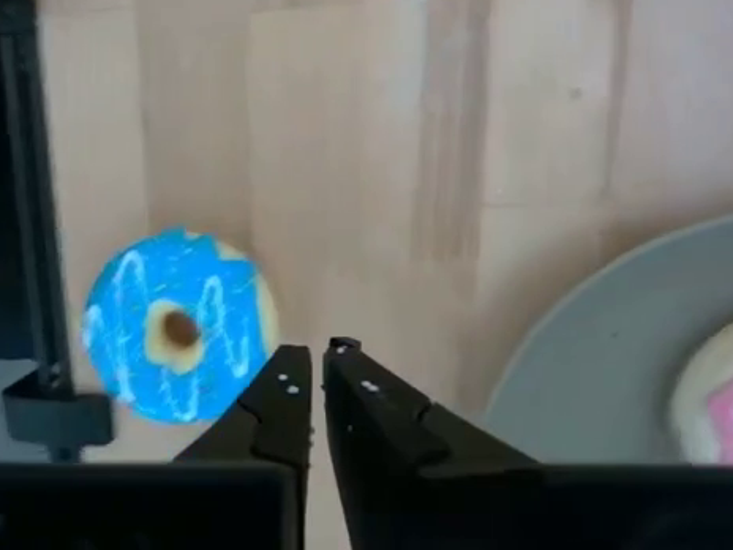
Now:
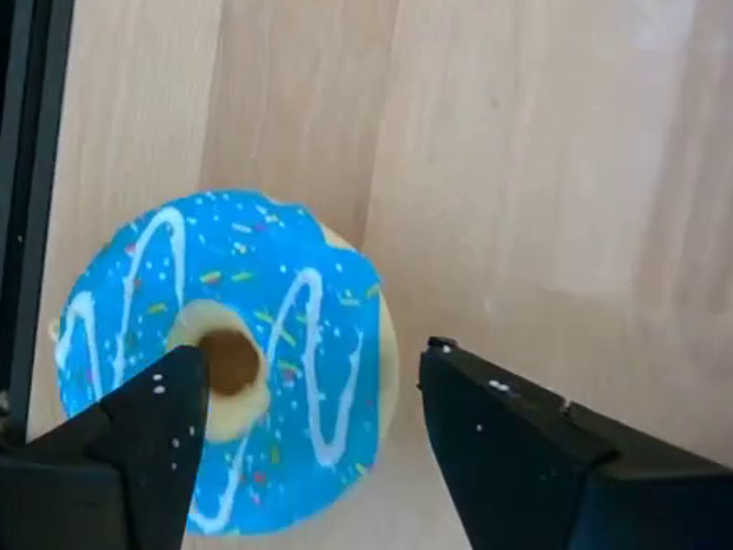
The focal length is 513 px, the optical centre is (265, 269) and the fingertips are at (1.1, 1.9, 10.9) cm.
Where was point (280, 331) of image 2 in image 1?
[203, 312]
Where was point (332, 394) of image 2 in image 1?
[237, 340]
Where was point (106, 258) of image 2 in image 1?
[101, 283]
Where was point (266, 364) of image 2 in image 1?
[199, 330]
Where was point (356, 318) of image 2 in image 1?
[242, 298]
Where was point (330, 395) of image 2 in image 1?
[236, 341]
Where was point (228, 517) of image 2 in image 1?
[196, 413]
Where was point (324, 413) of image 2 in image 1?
[234, 350]
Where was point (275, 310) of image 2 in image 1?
[199, 300]
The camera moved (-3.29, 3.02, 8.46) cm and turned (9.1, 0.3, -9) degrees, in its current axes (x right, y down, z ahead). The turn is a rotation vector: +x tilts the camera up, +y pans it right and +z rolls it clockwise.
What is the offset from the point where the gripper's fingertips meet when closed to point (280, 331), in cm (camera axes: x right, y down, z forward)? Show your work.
Match in image 1: (203, 312)
Lens distortion: small
Without the rotation = (203, 312) rotated by (-9.1, -0.3, 9) degrees = (186, 385)
Disparity in x = 186 - 280 = -94 px
Pixels from centre = 186 - 265 = -79 px
Depth = (focal length * move right - pixels from centre * move ahead) / disparity = (513 * (-3.29) - (-79) * 8.46) / (-94) = (-1687.77 - (-668.34)) / (-94) = -1019.43 / (-94) = 10.8 cm
Right of the camera = (x - centre x) * depth / focal length = (280 - 265) * 10.8 / 513 = 0.3 cm
Down from the camera = (y - centre y) * depth / focal length = (331 - 269) * 10.8 / 513 = 1.3 cm
From the fingertips = (right, down, depth) - fingertips = (0.3, 1.3, 10.8) - (1.1, 1.9, 10.9) = (-0.8, -0.6, -0.1) cm
Would closing now pinch that exact spot? yes
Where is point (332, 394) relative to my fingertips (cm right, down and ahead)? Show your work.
Match in image 1: (237, 340)
Lens distortion: small
Without the rotation = (237, 340) rotated by (-9.1, -0.3, 9) degrees = (216, 420)
Disparity in x = 216 - 332 = -116 px
Pixels from centre = 216 - 265 = -49 px
Depth = (focal length * move right - pixels from centre * move ahead) / disparity = (513 * (-3.29) - (-49) * 8.46) / (-116) = (-1687.77 - (-414.54)) / (-116) = -1273.23 / (-116) = 11.0 cm
Right of the camera = (x - centre x) * depth / focal length = (332 - 265) * 11.0 / 513 = 1.4 cm
Down from the camera = (y - centre y) * depth / focal length = (394 - 269) * 11.0 / 513 = 2.7 cm
From the fingertips = (right, down, depth) - fingertips = (1.4, 2.7, 11.0) - (1.1, 1.9, 10.9) = (0.3, 0.8, 0.1) cm
Would closing now pinch that exact spot? yes
